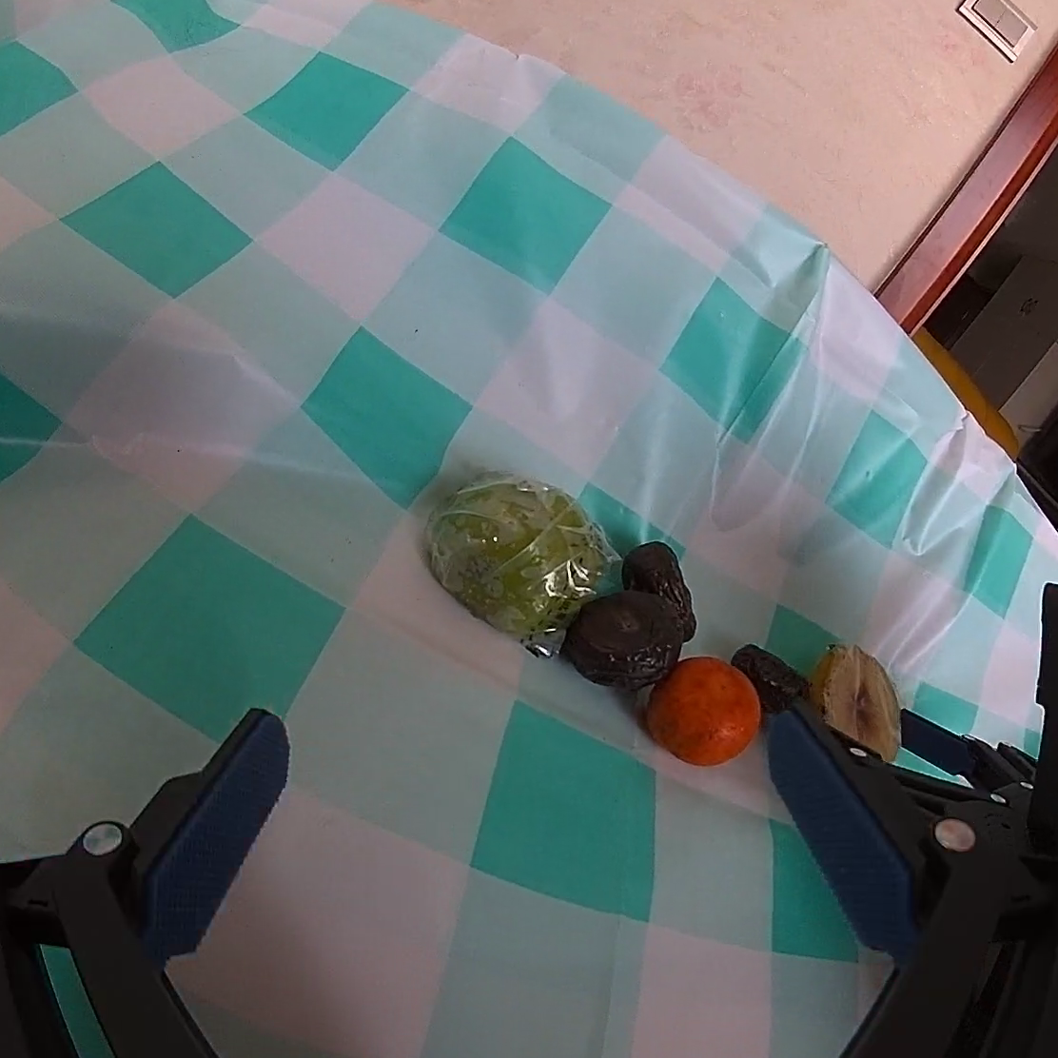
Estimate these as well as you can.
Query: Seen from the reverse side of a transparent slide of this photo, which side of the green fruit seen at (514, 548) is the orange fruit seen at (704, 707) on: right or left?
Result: left
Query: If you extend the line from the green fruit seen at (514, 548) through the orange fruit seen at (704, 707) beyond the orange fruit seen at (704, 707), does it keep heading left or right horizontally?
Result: right
